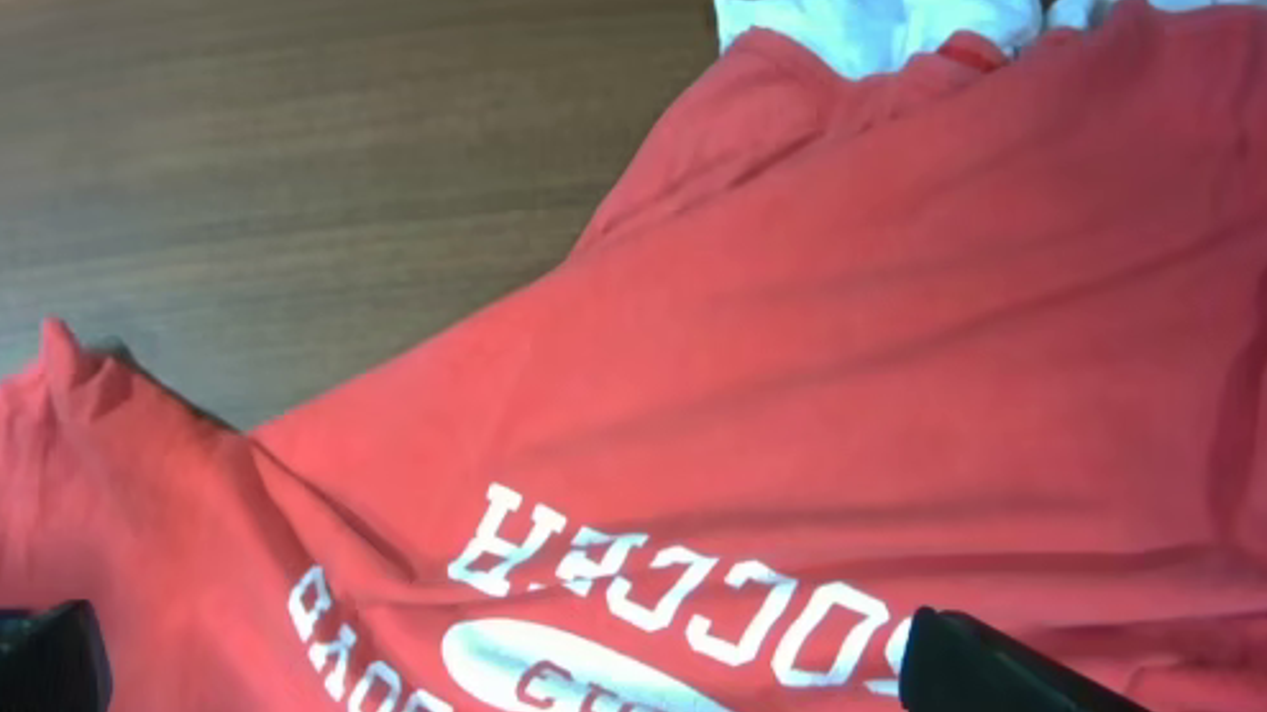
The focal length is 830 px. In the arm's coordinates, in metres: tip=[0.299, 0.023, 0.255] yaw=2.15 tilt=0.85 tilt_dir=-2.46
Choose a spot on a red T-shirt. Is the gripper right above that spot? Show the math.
Red T-shirt: pixel (920, 364)
Going straight down, the gripper lands at: (600, 691)
Gap right in the image ≈ 0.147 m
Gap up in the image ≈ 0.135 m
Image right, in the arm's axes = (cos(yaw), sin(yaw)) = (cos(2.15), sin(2.15)) = (-0.547, 0.837)
Image up, in the arm's axes = (-sin(yaw), cos(yaw)) = (-0.837, -0.547)
Move = gap right × image right + gap up × image up = 0.147 × (-0.547, 0.837) + 0.135 × (-0.837, -0.547) = (-0.193, 0.049) m
Target = tip + move = (0.299, 0.023) + (-0.193, 0.049) = (0.106, 0.072) m
Distance to move = √((-0.193)² + 0.049²) = 0.199 m
Lined up (within 0.02 m)? 0.199 ≥ 0.02, so no
